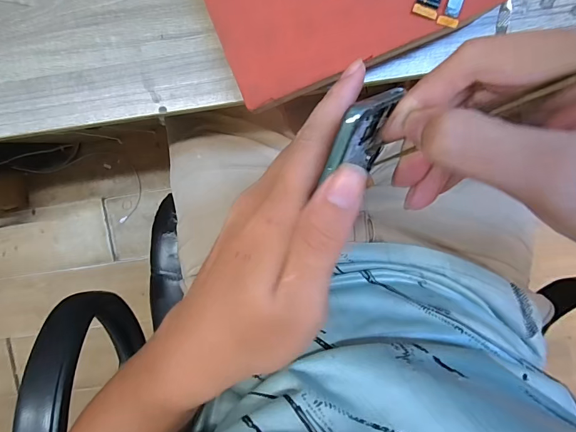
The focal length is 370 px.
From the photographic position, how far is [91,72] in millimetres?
247

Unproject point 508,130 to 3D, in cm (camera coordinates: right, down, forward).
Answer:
(7.7, -3.1, 13.4)

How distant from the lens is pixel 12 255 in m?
1.051

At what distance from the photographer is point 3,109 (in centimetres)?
25.0

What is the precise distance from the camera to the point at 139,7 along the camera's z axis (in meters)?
0.237

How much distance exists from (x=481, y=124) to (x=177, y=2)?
21.4cm

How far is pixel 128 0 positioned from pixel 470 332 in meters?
0.368

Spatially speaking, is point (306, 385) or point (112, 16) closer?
point (112, 16)

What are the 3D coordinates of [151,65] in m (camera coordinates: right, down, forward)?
(-0.100, -0.110, 0.246)

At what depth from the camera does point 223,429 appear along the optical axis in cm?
26.8

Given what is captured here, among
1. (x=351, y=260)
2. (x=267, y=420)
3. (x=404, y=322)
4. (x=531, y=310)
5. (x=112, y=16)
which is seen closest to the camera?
(x=112, y=16)

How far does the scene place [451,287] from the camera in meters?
0.385

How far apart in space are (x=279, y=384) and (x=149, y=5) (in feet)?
0.968

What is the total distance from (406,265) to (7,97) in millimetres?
378

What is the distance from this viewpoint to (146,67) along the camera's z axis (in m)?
0.246

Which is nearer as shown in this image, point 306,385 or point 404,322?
point 306,385

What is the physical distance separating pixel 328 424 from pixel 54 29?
13.47 inches

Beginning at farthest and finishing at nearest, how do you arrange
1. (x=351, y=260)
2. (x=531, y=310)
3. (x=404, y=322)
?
(x=531, y=310)
(x=351, y=260)
(x=404, y=322)

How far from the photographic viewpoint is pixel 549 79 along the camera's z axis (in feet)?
0.426

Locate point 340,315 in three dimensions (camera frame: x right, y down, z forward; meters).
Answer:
(0.042, 0.083, 0.331)

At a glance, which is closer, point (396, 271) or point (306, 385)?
point (306, 385)

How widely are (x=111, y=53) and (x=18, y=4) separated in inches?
3.05

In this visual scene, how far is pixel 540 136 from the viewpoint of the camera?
0.423 ft
